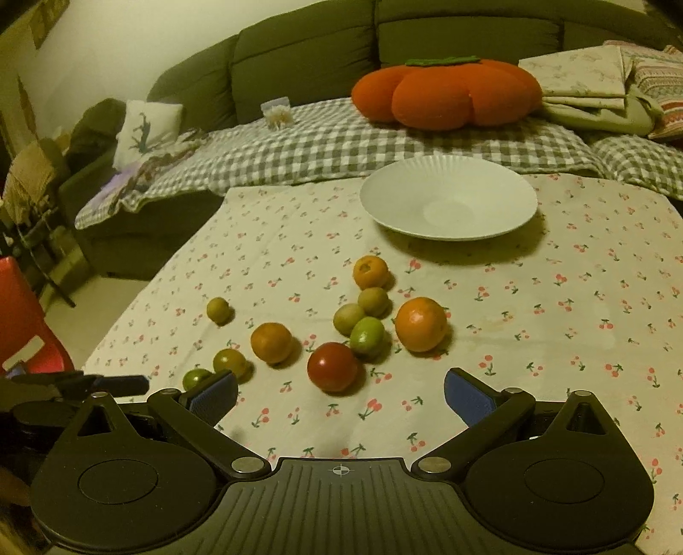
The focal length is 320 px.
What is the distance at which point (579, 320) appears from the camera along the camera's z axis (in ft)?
0.715

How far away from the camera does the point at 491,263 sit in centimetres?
29.2

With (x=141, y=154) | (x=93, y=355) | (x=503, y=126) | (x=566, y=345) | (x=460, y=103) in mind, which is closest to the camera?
(x=566, y=345)

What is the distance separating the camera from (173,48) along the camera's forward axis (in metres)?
1.062

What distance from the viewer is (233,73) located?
0.981m

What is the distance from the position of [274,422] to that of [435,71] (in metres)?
0.544

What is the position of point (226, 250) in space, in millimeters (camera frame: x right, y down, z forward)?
(-168, -65, 437)

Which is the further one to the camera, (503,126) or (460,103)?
(503,126)

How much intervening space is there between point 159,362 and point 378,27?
1094 millimetres

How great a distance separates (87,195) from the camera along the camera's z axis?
1046mm

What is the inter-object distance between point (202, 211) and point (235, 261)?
35.5 cm

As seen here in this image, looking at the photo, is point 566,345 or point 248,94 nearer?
point 566,345

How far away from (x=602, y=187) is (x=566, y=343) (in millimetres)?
303

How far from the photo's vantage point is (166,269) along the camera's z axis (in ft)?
1.476

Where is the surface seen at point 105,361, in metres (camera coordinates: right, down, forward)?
(-0.310, 0.087, 0.326)

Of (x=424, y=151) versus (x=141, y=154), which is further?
(x=141, y=154)

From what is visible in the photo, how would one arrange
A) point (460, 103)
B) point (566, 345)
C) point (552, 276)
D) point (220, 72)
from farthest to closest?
point (220, 72)
point (460, 103)
point (552, 276)
point (566, 345)

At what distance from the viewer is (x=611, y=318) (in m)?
0.207

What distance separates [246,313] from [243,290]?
4.0cm

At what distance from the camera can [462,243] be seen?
12.63 inches

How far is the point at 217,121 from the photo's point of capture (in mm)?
1066

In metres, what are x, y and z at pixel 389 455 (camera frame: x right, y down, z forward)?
(0.031, 0.105, 0.188)

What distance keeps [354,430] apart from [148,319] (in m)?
0.313
